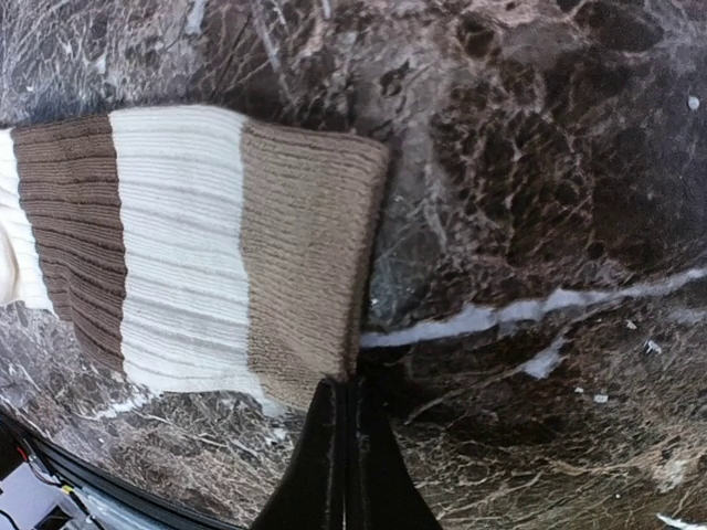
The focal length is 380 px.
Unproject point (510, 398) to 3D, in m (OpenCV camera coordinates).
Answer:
(0.038, 0.030, 0.077)

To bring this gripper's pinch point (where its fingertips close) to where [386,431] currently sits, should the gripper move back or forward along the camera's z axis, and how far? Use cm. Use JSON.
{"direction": "back", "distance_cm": 2.2}

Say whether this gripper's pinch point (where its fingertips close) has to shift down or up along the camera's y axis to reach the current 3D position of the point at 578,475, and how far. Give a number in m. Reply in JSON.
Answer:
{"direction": "down", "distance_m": 0.027}

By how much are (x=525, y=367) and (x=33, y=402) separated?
345 mm

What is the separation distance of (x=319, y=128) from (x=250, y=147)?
15mm

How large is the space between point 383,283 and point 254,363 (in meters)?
0.045

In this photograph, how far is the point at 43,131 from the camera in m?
0.095

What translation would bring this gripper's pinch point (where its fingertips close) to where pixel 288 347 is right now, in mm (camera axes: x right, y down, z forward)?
(-14, -10, 10)

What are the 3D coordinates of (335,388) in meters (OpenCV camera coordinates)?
(-0.001, 0.025, 0.074)

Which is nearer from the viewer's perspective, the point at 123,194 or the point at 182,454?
the point at 123,194

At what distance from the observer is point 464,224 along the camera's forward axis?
6.7 cm

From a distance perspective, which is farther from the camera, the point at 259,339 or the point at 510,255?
the point at 259,339

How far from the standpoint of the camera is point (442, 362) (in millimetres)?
79

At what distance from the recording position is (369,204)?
6.9cm

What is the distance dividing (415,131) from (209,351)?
0.260 ft

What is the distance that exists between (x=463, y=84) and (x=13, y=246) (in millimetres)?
186

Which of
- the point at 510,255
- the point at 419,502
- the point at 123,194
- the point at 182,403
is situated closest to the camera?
the point at 419,502

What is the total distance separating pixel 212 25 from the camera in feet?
0.220

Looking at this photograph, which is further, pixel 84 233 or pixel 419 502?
pixel 84 233

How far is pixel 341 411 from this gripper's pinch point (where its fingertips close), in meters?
0.014

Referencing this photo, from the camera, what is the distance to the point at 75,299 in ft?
0.394

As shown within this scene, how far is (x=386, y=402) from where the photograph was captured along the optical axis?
0.292 ft

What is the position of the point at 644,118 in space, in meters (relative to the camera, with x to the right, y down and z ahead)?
(0.052, -0.025, 0.047)

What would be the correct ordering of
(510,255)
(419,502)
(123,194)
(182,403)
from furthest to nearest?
(182,403)
(123,194)
(510,255)
(419,502)

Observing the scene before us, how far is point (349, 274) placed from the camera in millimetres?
76

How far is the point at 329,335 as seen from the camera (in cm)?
8.3

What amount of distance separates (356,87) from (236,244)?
0.044 m
